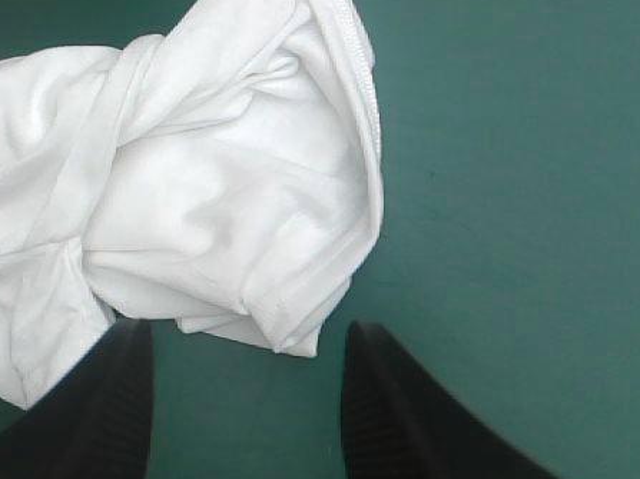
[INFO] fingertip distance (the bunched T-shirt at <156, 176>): 9 in
